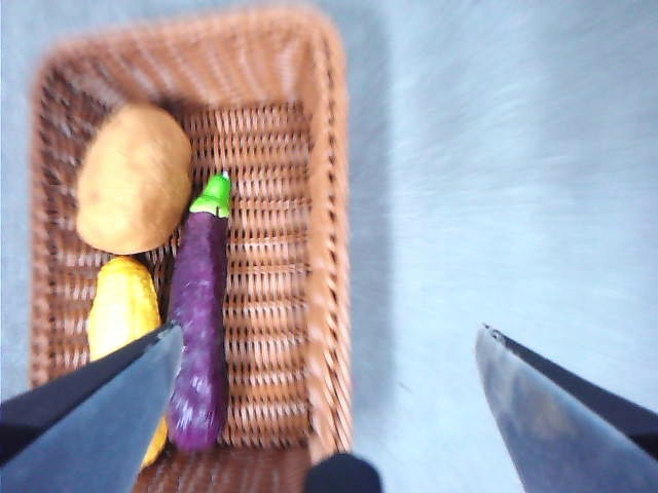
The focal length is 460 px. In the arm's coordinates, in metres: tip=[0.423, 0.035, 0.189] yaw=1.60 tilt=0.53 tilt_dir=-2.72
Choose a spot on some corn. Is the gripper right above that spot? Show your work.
Corn: at (121, 309)
Going straight down, the gripper lands at: (391, 315)
Offset right in the picture ≈ -0.152 m
Offset up in the picture ≈ 0.001 m
Picture right, in the arm's axes = (cos(yaw), sin(yaw)) = (cos(1.60), sin(1.60)) = (-0.029, 1.000)
Picture up, in the arm's axes = (-sin(yaw), cos(yaw)) = (-1.000, -0.029)
Move = offset right × picture right + offset up × picture up = -0.152 × (-0.029, 1.000) + 0.001 × (-1.000, -0.029) = (0.003, -0.152) m
Target = tip + move = (0.423, 0.035) + (0.003, -0.152) = (0.426, -0.117) m
Length of the move = √(0.003² + (-0.152)²) = 0.152 m
Lined up (within 0.02 m)? 0.152 ≥ 0.02, so no
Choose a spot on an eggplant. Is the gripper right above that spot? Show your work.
Eggplant: at (202, 317)
Going straight down, the gripper lands at: (391, 315)
Offset right in the picture ≈ -0.102 m
Offset up in the picture ≈ -0.002 m
Picture right, in the arm's axes = (cos(yaw), sin(yaw)) = (cos(1.60), sin(1.60)) = (-0.029, 1.000)
Picture up, in the arm's axes = (-sin(yaw), cos(yaw)) = (-1.000, -0.029)
Move = offset right × picture right + offset up × picture up = -0.102 × (-0.029, 1.000) + (-0.002) × (-1.000, -0.029) = (0.005, -0.102) m
Target = tip + move = (0.423, 0.035) + (0.005, -0.102) = (0.428, -0.067) m
Length of the move = √(0.005² + (-0.102)²) = 0.102 m
Lined up (within 0.02 m)? 0.102 ≥ 0.02, so no
